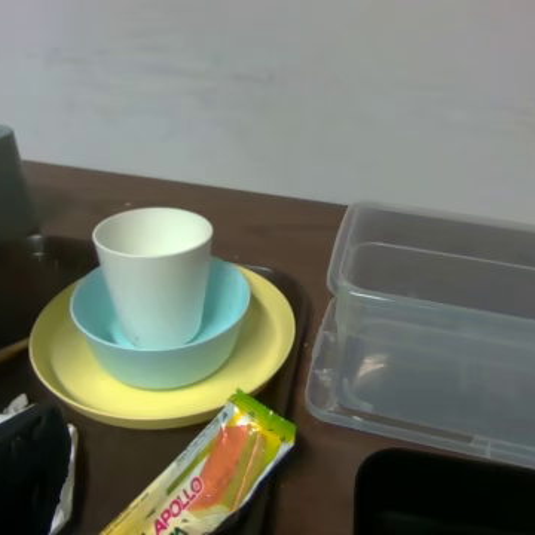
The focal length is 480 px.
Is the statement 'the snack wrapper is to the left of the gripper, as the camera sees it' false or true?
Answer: true
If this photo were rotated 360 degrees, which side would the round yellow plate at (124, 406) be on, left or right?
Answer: left
